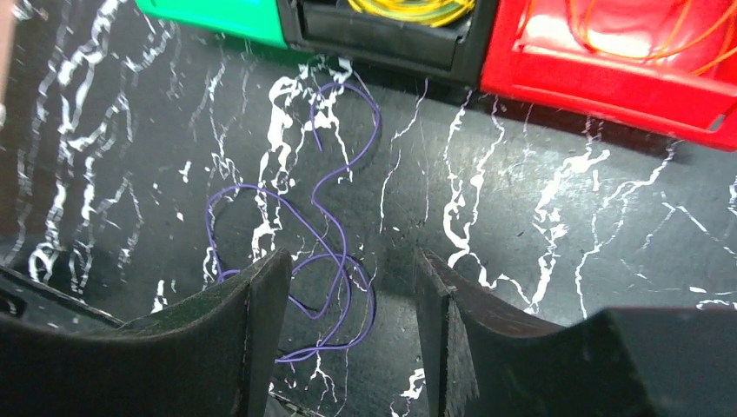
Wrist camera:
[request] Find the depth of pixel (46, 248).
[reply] 32.7 cm
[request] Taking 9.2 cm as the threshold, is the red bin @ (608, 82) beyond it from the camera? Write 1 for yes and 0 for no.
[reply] 1
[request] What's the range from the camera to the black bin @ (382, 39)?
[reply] 20.3 cm
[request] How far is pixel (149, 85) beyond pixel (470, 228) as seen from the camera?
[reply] 7.4 cm
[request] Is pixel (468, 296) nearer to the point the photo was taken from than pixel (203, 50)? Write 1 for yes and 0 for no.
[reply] 1
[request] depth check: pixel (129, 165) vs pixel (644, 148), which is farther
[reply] Pixel (129, 165)
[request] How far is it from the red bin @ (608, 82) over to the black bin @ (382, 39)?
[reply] 11.3 cm
